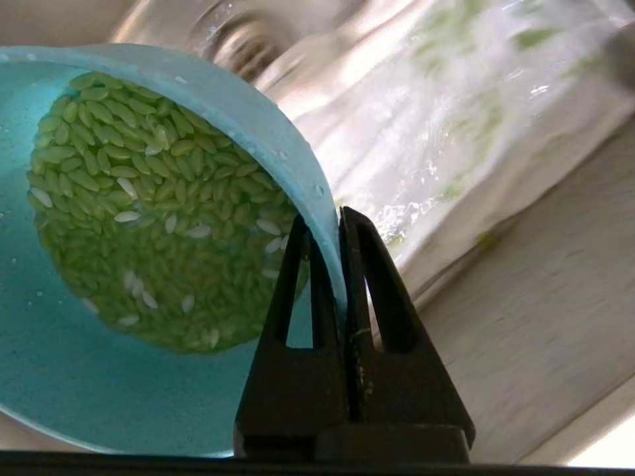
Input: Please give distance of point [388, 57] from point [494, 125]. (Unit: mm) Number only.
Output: 105
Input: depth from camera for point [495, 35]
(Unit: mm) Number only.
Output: 348
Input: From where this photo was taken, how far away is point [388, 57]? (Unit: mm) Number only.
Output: 332
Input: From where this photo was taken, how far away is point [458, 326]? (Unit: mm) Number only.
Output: 341
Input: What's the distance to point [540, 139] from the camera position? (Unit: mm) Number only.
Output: 363
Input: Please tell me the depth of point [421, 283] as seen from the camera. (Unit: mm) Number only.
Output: 375
